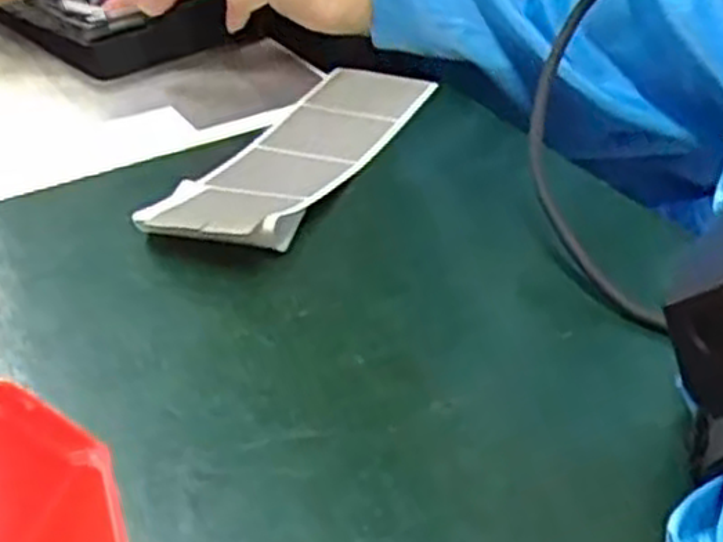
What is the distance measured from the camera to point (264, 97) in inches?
18.69

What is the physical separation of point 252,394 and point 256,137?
182mm

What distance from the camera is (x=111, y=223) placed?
1.269 feet

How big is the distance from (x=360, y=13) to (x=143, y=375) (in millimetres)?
261

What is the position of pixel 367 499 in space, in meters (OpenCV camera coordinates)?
(0.001, 0.062, 0.266)

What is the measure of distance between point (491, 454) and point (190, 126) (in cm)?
24.3

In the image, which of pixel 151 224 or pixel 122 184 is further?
pixel 122 184

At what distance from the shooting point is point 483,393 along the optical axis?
0.302m

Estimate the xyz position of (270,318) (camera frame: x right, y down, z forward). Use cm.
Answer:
(-3.2, 1.6, 33.7)

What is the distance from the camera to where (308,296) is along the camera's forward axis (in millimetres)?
347

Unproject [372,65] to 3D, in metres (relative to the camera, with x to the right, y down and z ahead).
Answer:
(0.005, -0.104, 0.499)

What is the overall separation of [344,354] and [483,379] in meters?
0.045

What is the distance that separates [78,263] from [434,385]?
0.473 ft

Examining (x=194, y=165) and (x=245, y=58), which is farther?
(x=245, y=58)

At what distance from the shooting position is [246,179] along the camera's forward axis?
1.328 feet

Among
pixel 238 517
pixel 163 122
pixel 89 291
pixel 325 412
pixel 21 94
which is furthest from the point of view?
pixel 21 94

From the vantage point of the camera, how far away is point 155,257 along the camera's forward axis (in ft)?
1.204

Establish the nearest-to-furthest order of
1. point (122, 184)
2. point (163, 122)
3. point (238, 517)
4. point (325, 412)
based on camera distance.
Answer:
point (238, 517) → point (325, 412) → point (122, 184) → point (163, 122)

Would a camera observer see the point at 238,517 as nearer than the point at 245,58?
Yes

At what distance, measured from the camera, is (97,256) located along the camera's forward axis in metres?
0.365

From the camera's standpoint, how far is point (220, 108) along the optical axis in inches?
18.08

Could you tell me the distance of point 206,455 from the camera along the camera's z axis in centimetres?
28.0

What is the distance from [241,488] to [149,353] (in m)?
0.068
